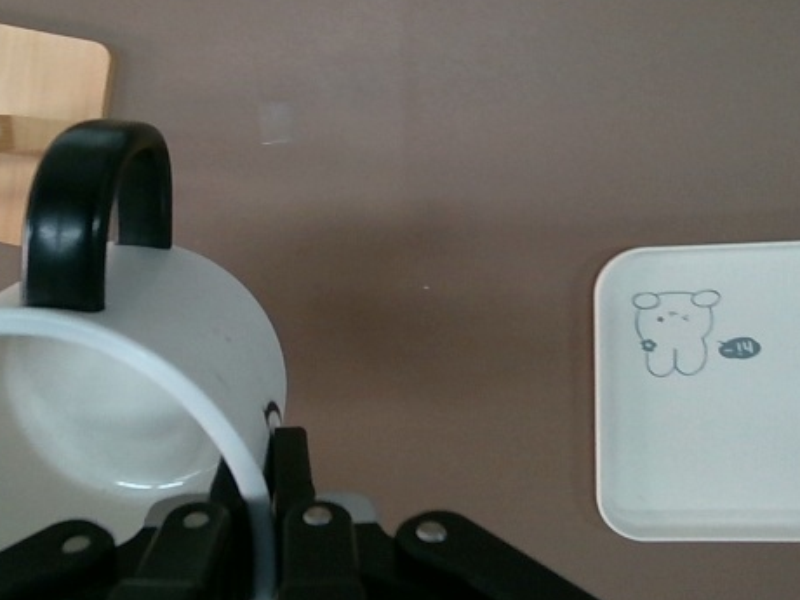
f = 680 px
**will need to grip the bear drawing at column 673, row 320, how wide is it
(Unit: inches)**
about 1.9 inches

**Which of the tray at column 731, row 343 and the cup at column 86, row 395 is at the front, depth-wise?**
the cup

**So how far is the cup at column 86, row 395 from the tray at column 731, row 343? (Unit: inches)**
about 18.1 inches

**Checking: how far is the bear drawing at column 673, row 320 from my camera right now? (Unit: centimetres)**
about 47.7 centimetres

